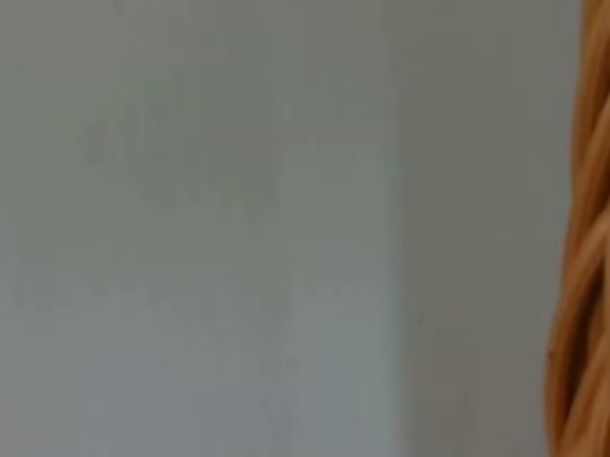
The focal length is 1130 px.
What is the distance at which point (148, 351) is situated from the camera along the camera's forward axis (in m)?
0.219

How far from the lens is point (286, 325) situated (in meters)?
0.233

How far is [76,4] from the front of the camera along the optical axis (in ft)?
0.673

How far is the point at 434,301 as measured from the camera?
250 millimetres

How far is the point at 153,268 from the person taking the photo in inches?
8.56

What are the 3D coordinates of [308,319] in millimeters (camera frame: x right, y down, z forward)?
(1, 19, 235)

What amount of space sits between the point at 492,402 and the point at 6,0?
139 mm

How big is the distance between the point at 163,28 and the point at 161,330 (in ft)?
0.191

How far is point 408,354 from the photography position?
248 mm

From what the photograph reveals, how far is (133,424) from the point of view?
219mm

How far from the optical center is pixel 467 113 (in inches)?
9.78

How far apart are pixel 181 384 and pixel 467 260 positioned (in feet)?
0.233

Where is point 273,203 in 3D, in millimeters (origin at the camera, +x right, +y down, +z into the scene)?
(-6, -5, 229)

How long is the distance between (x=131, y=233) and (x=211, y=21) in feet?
0.143

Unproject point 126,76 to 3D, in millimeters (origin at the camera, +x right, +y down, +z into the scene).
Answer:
(-34, -29, 211)

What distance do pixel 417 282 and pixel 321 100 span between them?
46 mm

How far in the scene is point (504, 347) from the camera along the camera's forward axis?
260 mm

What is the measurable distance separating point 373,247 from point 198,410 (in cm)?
5.1
